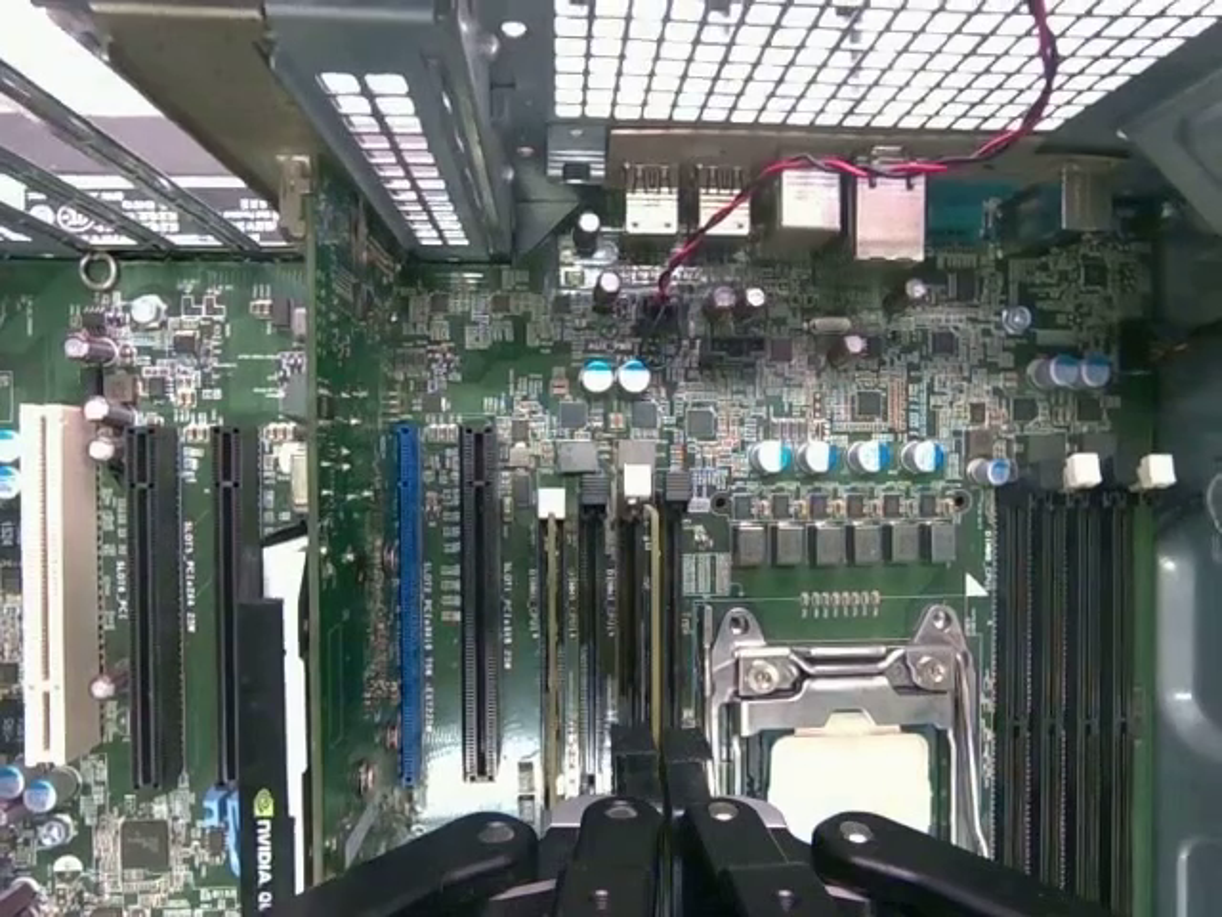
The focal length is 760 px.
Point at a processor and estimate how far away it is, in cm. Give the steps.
Position in the image: (850, 774)
Opposite edges: (770, 780), (930, 768)
Span in pixels = √((930 − 770)² + (780 − 768)²) = 160 px
Real span ≈ 4.3 cm
Depth = focal length × real span ÷ span in pixels = 760 × 4.3 ÷ 160 = 20.4 cm
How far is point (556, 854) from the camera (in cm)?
9.9
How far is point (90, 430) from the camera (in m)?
0.186
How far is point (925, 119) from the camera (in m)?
0.161
